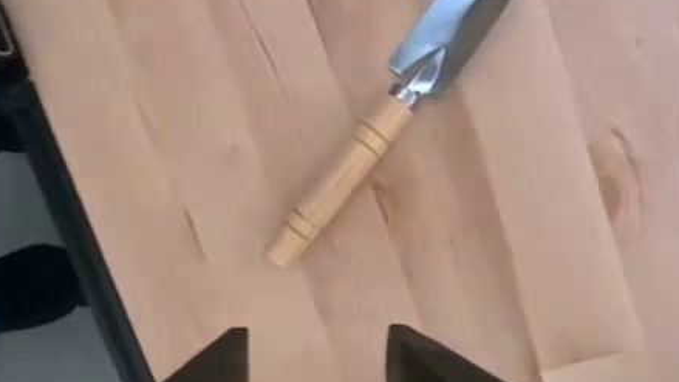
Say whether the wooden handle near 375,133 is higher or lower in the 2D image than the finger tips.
The wooden handle near 375,133 is higher in the 2D image.
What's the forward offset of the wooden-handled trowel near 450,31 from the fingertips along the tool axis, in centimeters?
Approx. 14.2 centimeters.
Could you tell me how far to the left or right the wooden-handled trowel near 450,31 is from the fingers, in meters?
Should be 0.067 meters to the right.
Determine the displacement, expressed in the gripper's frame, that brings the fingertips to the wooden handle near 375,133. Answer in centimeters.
Move the gripper 3.5 centimeters to the right, 3.1 centimeters up and 13.4 centimeters forward.
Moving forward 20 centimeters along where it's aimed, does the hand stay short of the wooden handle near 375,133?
Nope.
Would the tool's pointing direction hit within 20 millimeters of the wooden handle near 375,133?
Nope.
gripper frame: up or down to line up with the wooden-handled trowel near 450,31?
Shift up.
